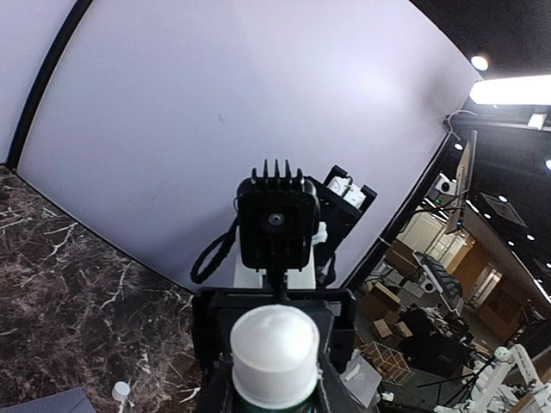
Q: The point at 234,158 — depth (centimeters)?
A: 67.9 cm
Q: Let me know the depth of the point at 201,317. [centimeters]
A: 16.5 cm
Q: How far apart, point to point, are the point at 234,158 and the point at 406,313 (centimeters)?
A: 353.7 cm
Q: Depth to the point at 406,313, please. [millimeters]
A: 3321 mm
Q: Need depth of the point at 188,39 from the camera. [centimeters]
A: 60.1 cm
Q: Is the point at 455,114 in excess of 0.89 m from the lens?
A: no
